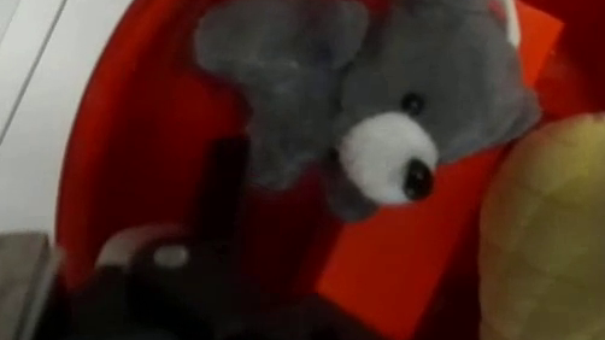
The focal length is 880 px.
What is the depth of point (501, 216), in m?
0.189
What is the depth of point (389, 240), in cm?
20.1
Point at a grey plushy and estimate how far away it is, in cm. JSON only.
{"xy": [393, 97], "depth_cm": 15.6}
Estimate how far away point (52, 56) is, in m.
0.200
